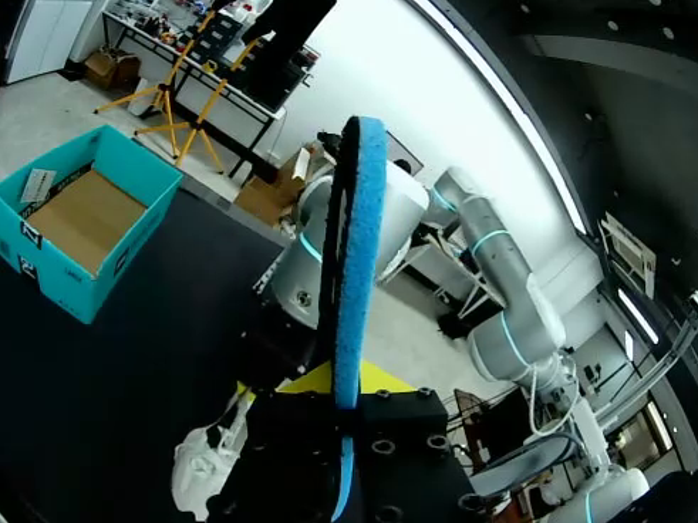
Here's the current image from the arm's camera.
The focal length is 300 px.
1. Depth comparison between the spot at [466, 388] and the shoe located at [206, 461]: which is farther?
Looks like the spot at [466, 388].
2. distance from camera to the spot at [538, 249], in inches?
Around 160.8 in.
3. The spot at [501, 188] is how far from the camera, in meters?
The spot at [501, 188] sits about 3.437 m away.
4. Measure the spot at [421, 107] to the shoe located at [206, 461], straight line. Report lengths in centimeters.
I'd say 327.7 cm.
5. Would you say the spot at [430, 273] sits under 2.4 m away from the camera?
no
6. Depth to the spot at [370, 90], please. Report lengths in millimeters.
Maybe 2675 mm.
